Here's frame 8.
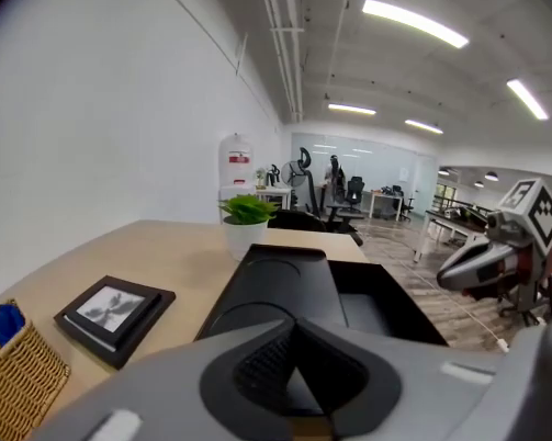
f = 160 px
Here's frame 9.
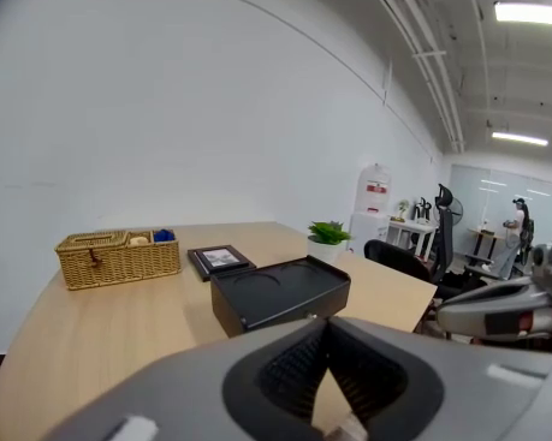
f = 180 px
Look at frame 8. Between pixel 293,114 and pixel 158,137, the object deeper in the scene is pixel 293,114.
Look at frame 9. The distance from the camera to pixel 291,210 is 1.31 meters.
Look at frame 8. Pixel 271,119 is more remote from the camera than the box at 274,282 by 3.08 meters.
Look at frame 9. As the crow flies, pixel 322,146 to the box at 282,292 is 1.29 meters.
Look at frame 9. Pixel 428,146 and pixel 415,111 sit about 0.98 meters from each other.
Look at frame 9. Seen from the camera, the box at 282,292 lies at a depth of 0.30 meters.
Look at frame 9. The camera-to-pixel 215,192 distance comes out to 1.01 meters.
